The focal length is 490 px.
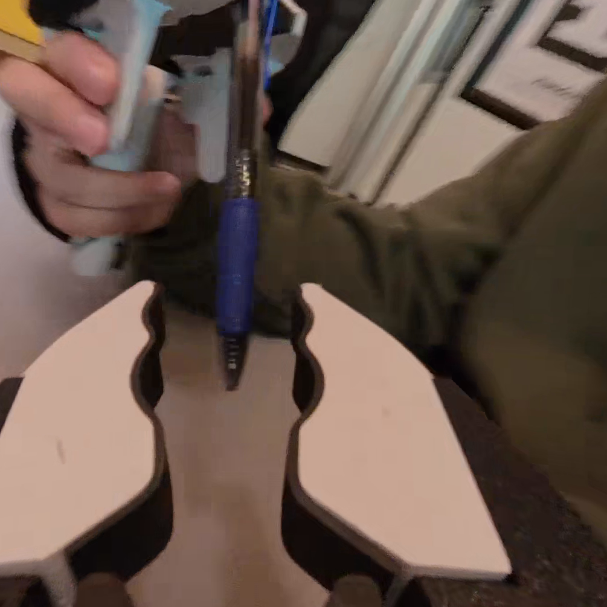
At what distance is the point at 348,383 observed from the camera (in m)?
0.09

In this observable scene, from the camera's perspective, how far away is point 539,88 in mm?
723

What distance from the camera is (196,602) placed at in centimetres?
17.1

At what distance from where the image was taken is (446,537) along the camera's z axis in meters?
0.07

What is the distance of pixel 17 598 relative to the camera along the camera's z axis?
51 mm

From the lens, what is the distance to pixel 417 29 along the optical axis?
390.7 centimetres

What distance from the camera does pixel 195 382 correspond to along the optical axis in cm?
27.2
